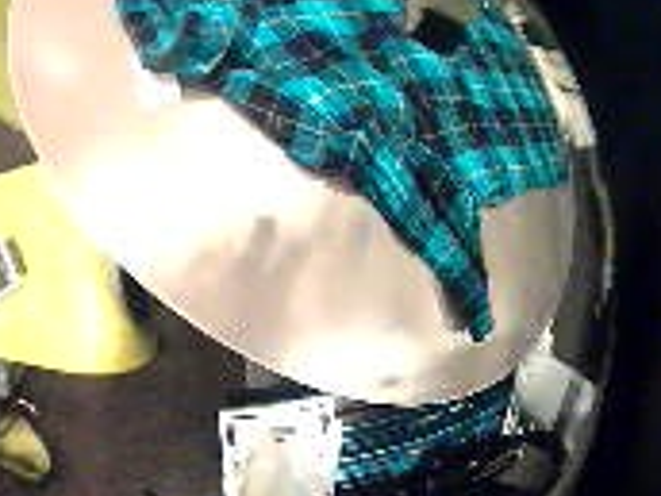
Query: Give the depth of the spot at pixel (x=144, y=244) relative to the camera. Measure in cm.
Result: 20.8
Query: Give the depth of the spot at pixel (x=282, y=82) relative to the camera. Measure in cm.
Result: 23.5
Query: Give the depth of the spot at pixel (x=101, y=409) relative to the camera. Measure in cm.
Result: 78.9
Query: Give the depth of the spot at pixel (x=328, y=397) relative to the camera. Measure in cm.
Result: 32.2
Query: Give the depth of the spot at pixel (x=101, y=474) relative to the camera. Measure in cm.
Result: 78.5
